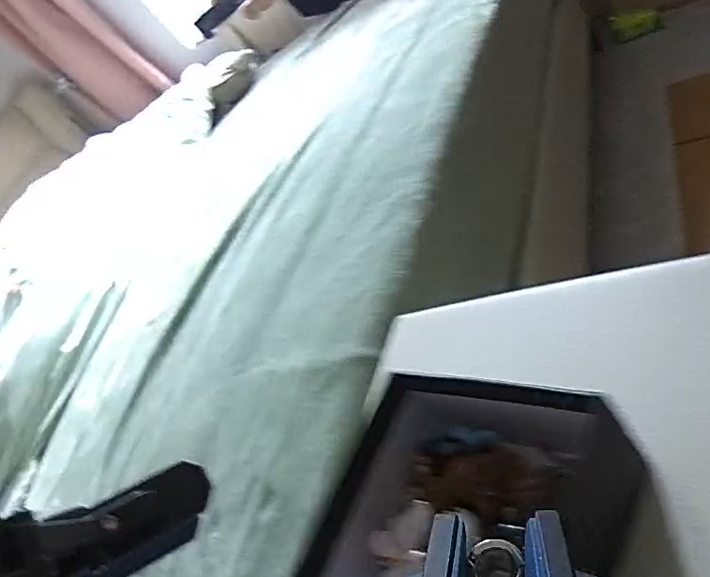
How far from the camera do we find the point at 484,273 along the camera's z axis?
522 mm

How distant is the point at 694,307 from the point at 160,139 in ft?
4.681

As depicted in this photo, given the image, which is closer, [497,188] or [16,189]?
[497,188]

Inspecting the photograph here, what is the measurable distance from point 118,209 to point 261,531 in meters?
1.054

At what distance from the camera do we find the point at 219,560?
0.339 metres

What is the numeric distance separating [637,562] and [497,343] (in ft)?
0.467

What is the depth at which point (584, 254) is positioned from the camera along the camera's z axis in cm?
75.9

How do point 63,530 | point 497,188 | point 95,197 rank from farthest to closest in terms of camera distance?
point 95,197 > point 497,188 > point 63,530

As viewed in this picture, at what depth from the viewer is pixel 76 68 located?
1.893m

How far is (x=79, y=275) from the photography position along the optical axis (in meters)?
1.012

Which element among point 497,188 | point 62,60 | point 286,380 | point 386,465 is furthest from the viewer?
point 62,60

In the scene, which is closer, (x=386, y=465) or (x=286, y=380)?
(x=386, y=465)

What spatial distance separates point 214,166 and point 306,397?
0.865 meters

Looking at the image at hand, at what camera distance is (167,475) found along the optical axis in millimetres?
178

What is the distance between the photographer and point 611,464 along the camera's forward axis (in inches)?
6.81

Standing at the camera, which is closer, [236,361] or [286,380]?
[286,380]

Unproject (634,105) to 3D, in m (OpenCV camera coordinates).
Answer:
(0.575, -0.419, 1.108)

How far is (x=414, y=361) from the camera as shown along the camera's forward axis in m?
0.332

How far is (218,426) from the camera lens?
44.4 cm

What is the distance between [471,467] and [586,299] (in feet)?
0.366

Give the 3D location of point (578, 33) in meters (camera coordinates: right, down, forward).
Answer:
(0.454, -0.585, 1.131)

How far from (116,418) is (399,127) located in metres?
0.458

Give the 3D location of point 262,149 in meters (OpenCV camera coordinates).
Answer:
(-0.160, -0.231, 0.939)
